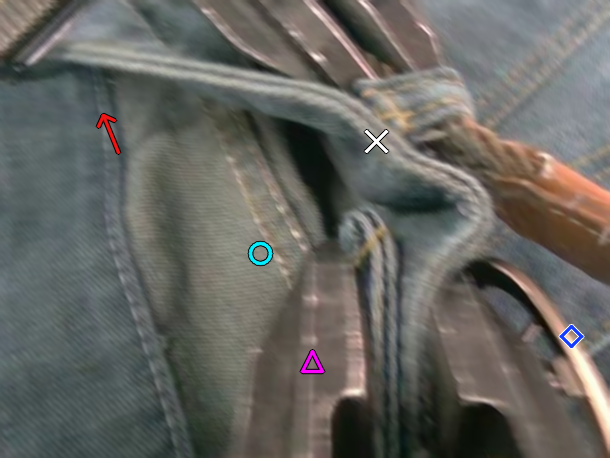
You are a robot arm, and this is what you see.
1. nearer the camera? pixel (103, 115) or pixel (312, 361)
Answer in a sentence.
Pixel (312, 361) is in front.
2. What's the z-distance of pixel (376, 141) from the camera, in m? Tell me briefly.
About 0.085 m.
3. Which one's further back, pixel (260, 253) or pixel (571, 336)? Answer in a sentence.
Pixel (260, 253) is further.
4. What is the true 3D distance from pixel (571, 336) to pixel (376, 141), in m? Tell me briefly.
Straight line: 0.044 m.
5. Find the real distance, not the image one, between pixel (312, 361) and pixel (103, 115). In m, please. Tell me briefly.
0.110 m or so.
